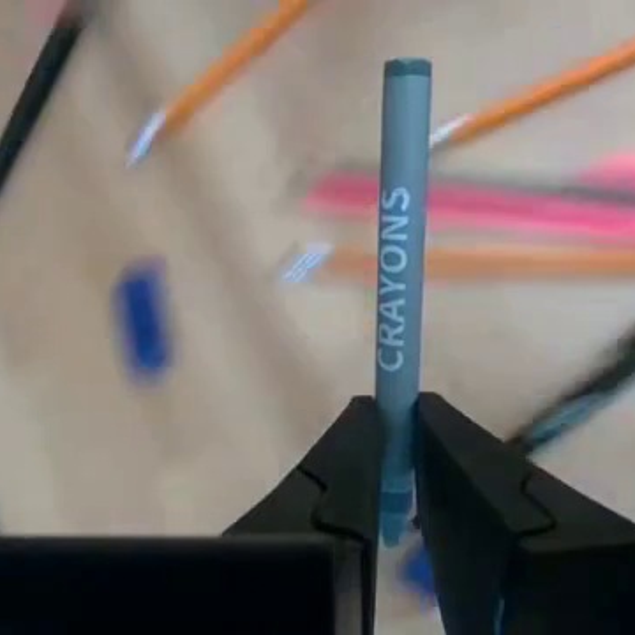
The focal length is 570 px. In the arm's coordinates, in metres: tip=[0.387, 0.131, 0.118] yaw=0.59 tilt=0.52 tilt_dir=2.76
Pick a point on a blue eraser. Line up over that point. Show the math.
Blue eraser: pixel (141, 290)
Going straight down, the gripper lands at: (461, 385)
Error right in the image ≈ -0.146 m
Error up in the image ≈ 0.042 m
Image right, in the arm's axes = (cos(yaw), sin(yaw)) = (cos(0.59), sin(0.59)) = (0.831, 0.556)
Image up, in the arm's axes = (-sin(yaw), cos(yaw)) = (-0.556, 0.831)
Move = error right × image right + error up × image up = -0.146 × (0.831, 0.556) + 0.042 × (-0.556, 0.831) = (-0.145, -0.046) m
New position = tip + move = (0.387, 0.131) + (-0.145, -0.046) = (0.242, 0.085) m
Length of the move = √((-0.145)² + (-0.046)²) = 0.152 m
Lined up already (within 0.02 m)? 0.152 ≥ 0.02, so no
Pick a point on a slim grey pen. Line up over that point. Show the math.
Slim grey pen: pixel (408, 80)
Going straight down, the gripper lands at: (461, 385)
Error right in the image ≈ 0.009 m (measured parallel to the ground, though from here the point appears left of the landing spot)
Error up in the image ≈ 0.052 m
Image right, in the arm's axes = (cos(yaw), sin(yaw)) = (cos(0.59), sin(0.59)) = (0.831, 0.556)
Image up, in the arm's axes = (-sin(yaw), cos(yaw)) = (-0.556, 0.831)
Move = error right × image right + error up × image up = 0.009 × (0.831, 0.556) + 0.052 × (-0.556, 0.831) = (-0.021, 0.048) m
New position = tip + move = (0.387, 0.131) + (-0.021, 0.048) = (0.366, 0.179) m
Length of the move = √((-0.021)² + 0.048²) = 0.052 m
Lined up already (within 0.02 m)? 0.052 ≥ 0.02, so no
